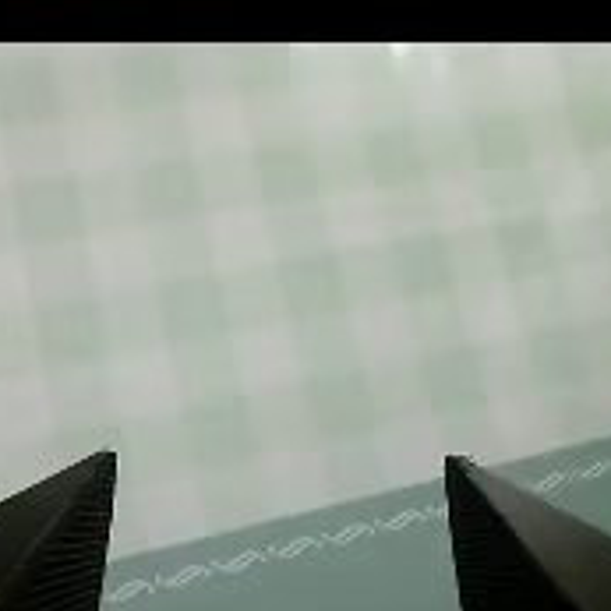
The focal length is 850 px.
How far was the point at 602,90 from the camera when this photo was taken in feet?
2.099

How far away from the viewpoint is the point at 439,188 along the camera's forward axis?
595mm

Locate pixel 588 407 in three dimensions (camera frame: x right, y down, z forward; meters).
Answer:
(0.192, 0.070, 0.576)

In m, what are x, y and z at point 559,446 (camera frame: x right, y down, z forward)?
(0.170, 0.094, 0.565)

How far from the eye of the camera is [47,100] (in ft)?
1.826

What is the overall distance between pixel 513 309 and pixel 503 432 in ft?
0.282

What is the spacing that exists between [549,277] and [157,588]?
334 millimetres

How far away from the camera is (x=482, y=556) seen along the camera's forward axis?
0.105 m

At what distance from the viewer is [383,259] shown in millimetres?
574

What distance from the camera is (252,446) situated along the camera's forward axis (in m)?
0.523

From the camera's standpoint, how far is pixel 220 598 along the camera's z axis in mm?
495

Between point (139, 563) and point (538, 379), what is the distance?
0.287m

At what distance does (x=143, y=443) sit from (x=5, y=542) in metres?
0.430

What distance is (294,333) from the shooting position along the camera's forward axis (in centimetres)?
54.8

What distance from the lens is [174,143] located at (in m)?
0.564

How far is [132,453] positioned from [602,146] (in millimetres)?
400

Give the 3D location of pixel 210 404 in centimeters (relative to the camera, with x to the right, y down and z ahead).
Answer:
(-5.9, 6.2, 52.5)

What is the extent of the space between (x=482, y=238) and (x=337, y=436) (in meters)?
0.174
